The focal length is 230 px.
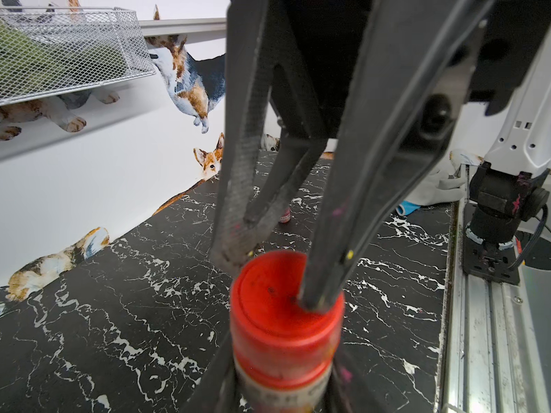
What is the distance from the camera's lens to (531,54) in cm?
6.5

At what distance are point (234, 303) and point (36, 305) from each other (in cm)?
62.4

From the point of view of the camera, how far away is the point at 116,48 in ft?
1.565

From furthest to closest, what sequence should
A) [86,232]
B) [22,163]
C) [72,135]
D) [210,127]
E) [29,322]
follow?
[210,127]
[86,232]
[72,135]
[22,163]
[29,322]

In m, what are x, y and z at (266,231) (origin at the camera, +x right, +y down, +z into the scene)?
(-0.003, 0.009, 0.090)

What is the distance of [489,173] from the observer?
1.141 feet

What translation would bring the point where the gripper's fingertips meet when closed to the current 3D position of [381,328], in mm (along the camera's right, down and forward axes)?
(151, 118, 240)

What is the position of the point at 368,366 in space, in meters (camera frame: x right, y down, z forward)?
(0.122, 0.195, 0.301)

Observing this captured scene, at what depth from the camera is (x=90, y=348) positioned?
37.9 centimetres

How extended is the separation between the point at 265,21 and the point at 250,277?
0.226 ft

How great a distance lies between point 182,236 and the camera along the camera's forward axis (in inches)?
22.54

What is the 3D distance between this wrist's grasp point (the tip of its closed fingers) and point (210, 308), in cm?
34.7

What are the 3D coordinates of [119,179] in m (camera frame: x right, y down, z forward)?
(-0.407, -0.068, 0.621)

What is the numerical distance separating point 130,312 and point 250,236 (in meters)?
0.448

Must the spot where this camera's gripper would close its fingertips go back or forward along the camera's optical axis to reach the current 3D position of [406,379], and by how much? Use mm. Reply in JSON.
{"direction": "forward", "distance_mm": 189}

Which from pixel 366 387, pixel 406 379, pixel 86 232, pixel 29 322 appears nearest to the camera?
pixel 366 387

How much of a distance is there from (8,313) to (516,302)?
2.875 ft

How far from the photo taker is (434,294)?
1.193 ft

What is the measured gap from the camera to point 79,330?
0.407 metres

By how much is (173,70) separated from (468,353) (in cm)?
86.5

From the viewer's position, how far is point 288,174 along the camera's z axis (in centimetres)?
10.0

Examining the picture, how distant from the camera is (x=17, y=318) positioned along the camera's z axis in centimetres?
44.8

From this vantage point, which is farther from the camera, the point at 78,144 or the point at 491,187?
the point at 78,144

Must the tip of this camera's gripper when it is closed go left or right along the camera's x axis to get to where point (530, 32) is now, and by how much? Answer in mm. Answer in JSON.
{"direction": "right", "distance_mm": 69}

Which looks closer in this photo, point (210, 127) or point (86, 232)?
point (86, 232)

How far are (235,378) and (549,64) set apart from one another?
439mm

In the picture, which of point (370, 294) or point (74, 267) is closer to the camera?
point (370, 294)
